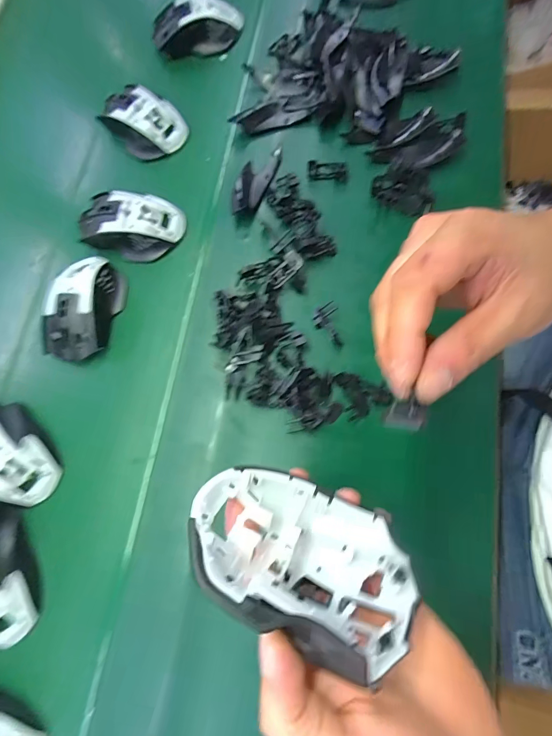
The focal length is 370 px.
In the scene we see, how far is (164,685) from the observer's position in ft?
1.07

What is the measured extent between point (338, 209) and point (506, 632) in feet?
1.52

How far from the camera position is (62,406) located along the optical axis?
0.38 metres

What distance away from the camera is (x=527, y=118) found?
0.79m

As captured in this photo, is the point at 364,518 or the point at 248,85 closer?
the point at 364,518

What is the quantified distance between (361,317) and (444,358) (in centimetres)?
18.1

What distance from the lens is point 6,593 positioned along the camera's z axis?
307mm

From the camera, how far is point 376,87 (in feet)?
1.31

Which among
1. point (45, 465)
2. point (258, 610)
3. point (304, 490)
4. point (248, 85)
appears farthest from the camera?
point (248, 85)

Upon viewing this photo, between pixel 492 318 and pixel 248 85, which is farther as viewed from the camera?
pixel 248 85

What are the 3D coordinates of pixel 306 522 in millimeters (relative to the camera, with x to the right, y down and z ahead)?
(18, 90, 216)

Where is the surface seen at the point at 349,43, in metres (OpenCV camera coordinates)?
(0.086, -0.378, 0.423)

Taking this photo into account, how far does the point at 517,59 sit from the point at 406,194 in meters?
1.07

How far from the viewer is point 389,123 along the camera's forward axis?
0.39 m

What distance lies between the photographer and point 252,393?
0.34 meters

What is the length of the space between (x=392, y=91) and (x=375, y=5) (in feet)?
0.51

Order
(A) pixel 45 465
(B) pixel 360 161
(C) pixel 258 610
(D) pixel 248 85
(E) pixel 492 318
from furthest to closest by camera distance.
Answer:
1. (D) pixel 248 85
2. (B) pixel 360 161
3. (A) pixel 45 465
4. (E) pixel 492 318
5. (C) pixel 258 610

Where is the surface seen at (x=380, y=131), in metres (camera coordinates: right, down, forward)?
(0.113, -0.254, 0.393)

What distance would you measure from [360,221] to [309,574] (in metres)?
0.33

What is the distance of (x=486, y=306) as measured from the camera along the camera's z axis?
18.6cm

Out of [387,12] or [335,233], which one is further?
[387,12]

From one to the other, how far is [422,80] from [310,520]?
0.47 m

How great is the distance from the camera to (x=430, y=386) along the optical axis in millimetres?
185
